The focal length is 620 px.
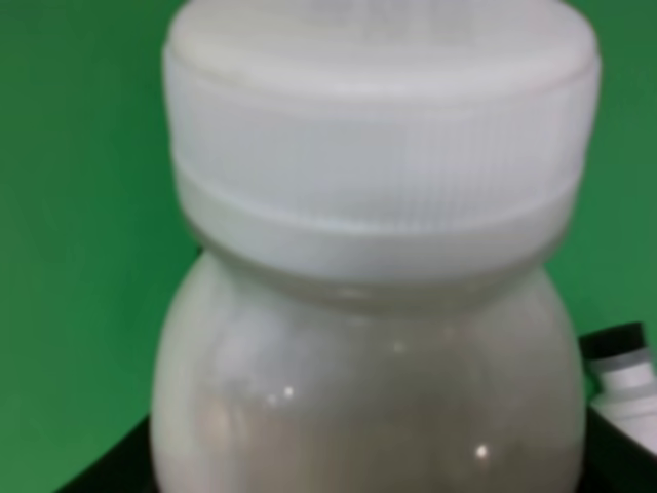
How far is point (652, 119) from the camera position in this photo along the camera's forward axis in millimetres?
196

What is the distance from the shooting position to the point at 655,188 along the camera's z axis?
0.628 ft

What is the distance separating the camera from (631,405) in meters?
0.174

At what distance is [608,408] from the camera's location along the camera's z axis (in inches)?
6.87
